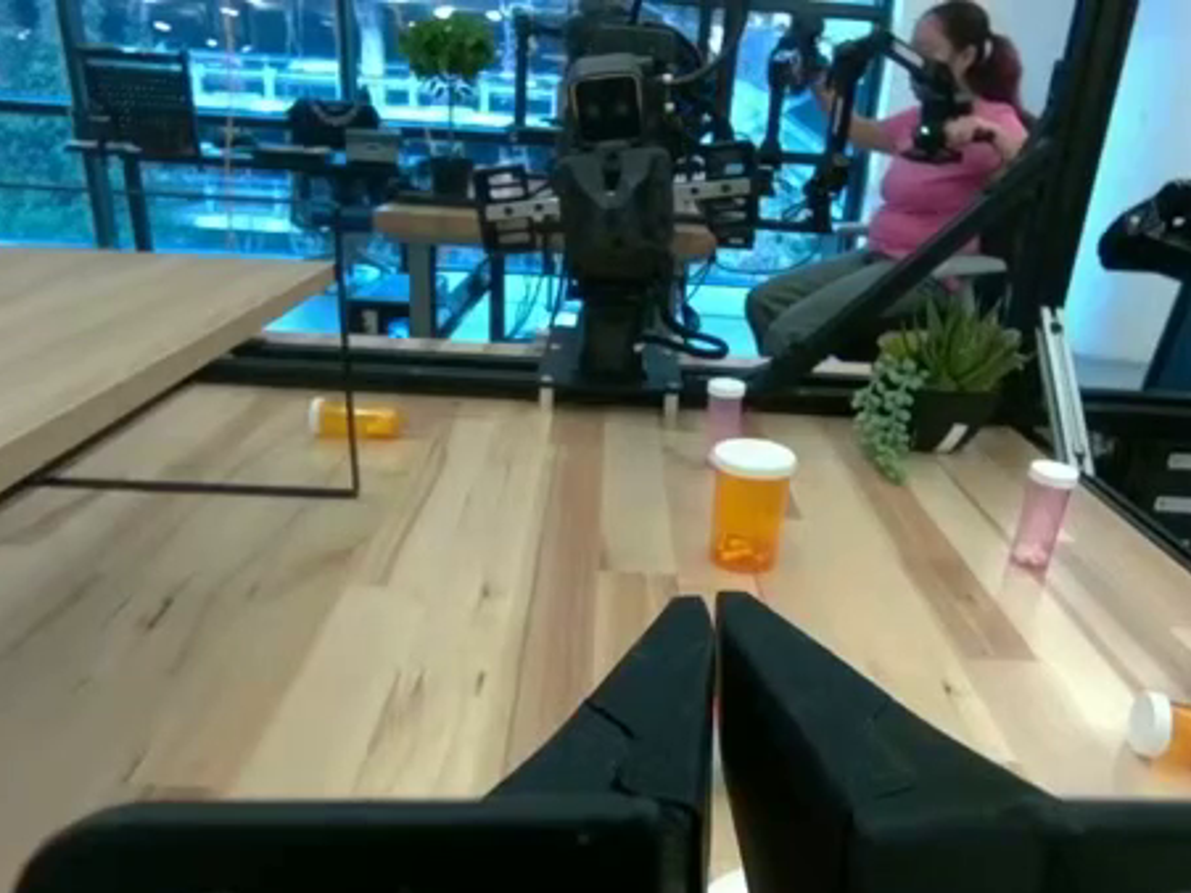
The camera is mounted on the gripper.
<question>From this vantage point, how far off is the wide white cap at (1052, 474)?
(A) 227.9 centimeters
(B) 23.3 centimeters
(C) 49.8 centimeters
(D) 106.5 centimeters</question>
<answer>C</answer>
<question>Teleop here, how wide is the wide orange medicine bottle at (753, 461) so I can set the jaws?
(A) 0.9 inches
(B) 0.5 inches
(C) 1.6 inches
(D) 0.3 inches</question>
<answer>C</answer>
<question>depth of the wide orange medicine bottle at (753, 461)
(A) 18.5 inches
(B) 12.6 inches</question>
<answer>A</answer>
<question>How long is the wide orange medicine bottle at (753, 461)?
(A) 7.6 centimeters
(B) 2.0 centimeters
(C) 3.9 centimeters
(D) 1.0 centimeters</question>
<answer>A</answer>
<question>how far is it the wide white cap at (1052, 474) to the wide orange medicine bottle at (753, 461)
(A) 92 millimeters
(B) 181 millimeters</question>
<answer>B</answer>
